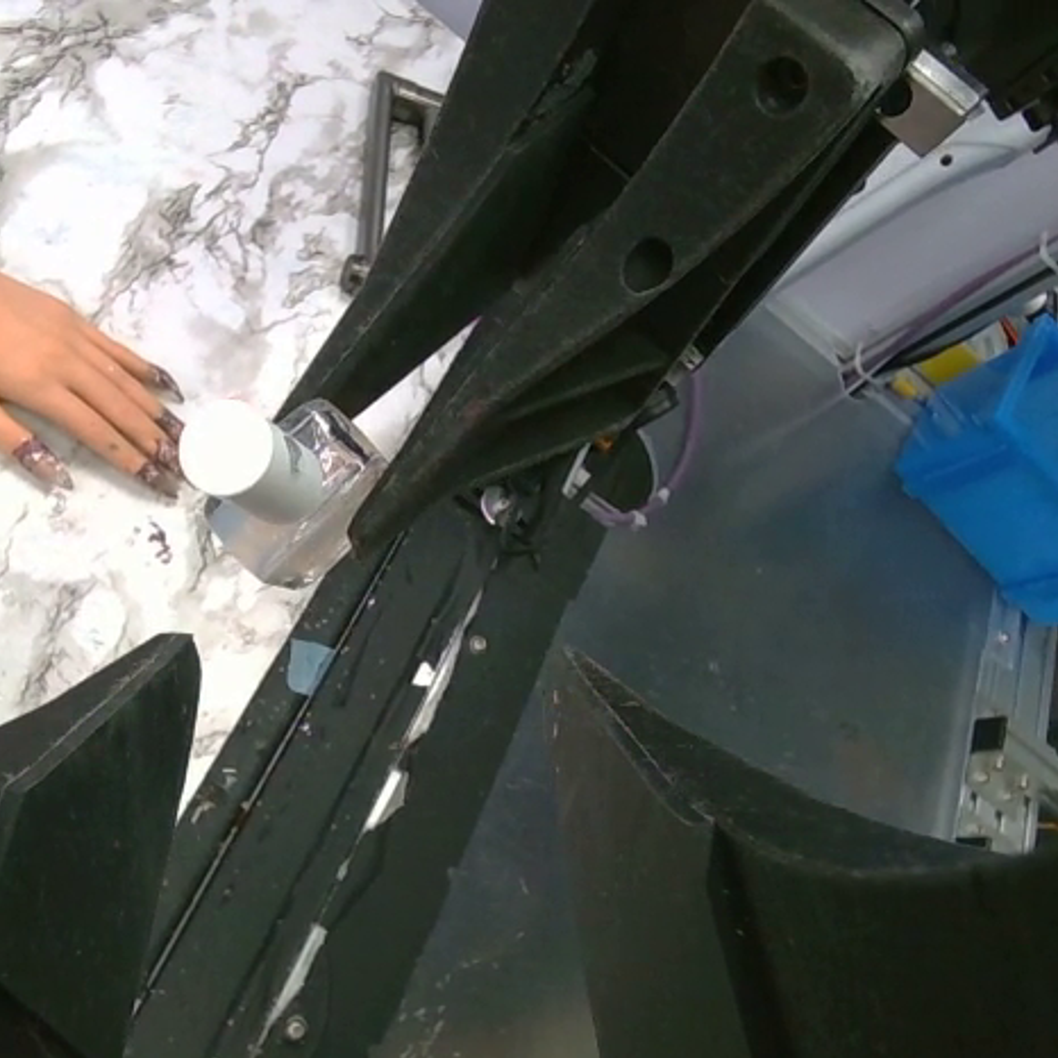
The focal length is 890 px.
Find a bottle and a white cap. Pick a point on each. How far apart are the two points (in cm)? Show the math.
Bottle: pixel (287, 486), depth ≈ 15.0 cm
White cap: pixel (237, 455), depth ≈ 13.8 cm
Difference across the image ≈ 0.7 cm
Depth difference = 15.0 − 13.8 = 1.2 cm
Straight-line distance = √(difference across the image² + depth difference²) = √(0.7² + 1.2²) = 1.4 cm
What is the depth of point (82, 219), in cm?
54.4
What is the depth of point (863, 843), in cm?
6.9
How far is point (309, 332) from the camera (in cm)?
58.8
